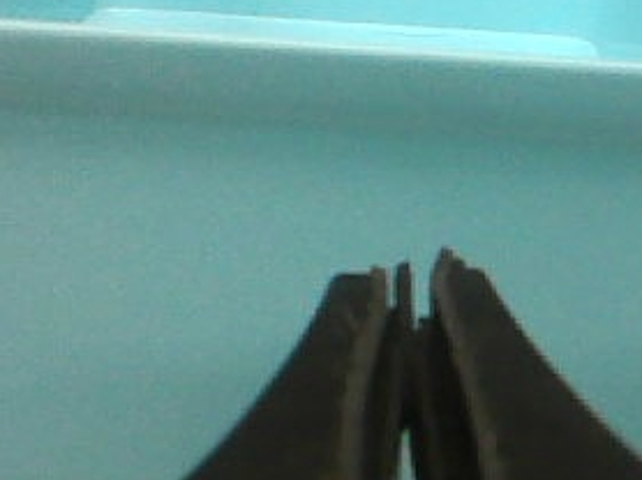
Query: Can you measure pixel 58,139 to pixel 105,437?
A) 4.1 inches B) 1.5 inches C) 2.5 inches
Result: C
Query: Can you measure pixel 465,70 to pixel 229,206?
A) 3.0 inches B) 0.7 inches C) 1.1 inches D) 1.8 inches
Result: D
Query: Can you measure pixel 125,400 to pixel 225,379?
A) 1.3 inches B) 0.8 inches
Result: B
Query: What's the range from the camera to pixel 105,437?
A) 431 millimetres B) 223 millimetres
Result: B
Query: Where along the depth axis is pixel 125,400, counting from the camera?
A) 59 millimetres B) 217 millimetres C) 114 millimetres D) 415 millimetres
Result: B
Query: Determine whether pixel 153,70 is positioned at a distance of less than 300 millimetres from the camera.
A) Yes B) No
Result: A
